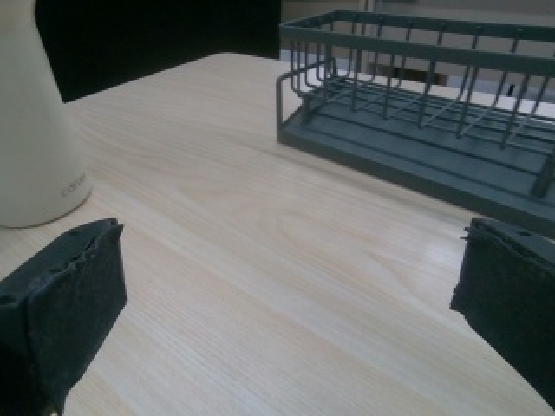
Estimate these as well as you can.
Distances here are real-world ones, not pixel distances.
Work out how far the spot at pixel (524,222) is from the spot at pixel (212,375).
22 cm.
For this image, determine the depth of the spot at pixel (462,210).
28 cm.
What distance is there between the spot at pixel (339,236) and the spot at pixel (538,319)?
18 cm.
